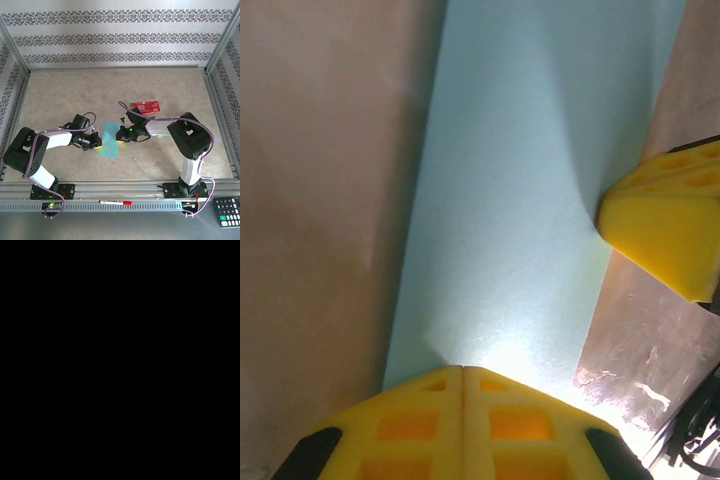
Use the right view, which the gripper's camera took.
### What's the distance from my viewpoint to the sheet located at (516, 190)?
Roughly 3.9 inches.

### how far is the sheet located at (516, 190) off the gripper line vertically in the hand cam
1.6 inches up in the wrist view.

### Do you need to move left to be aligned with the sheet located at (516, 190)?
no

